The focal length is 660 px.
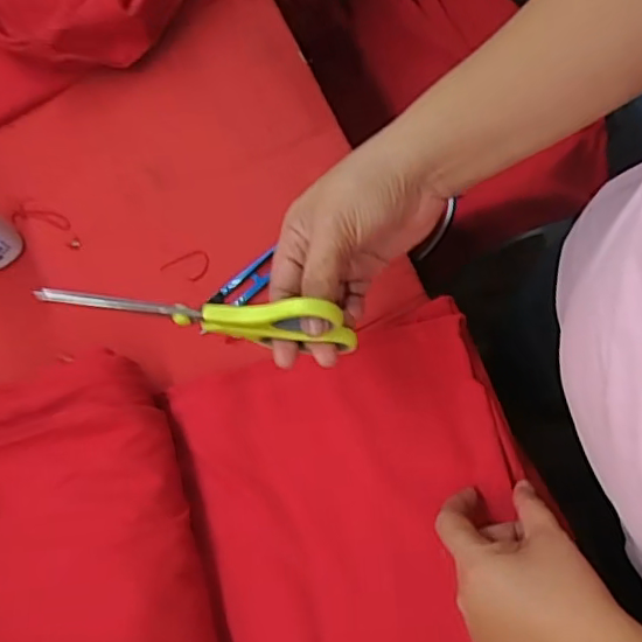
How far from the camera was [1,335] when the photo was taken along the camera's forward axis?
580mm

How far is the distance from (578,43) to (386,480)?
1.032ft

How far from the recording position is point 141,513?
0.448 meters

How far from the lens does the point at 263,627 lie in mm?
467

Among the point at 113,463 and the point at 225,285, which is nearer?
the point at 113,463

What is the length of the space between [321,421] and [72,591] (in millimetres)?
208

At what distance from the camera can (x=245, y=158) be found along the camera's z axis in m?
0.616

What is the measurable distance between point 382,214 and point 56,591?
313mm

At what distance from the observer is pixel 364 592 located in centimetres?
46.6

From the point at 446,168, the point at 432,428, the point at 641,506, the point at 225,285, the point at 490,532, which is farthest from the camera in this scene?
the point at 225,285

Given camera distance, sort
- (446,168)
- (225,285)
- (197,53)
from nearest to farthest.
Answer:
(446,168) < (225,285) < (197,53)

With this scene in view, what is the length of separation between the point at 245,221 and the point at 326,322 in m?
0.241

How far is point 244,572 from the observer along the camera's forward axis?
1.574 ft

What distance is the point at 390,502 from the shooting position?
1.610ft

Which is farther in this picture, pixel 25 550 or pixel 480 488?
pixel 480 488

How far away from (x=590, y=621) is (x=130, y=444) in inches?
12.65

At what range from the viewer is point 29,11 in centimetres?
66.6

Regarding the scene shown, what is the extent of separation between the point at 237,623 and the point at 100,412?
182mm

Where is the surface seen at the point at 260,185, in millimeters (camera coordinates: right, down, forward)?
(-53, -121, 611)

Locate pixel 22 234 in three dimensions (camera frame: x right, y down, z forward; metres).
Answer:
(-0.264, -0.075, 0.614)

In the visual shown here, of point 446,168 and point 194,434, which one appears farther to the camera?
point 194,434

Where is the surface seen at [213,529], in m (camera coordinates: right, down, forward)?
(-0.082, 0.159, 0.494)

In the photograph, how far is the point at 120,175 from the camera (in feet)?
2.004
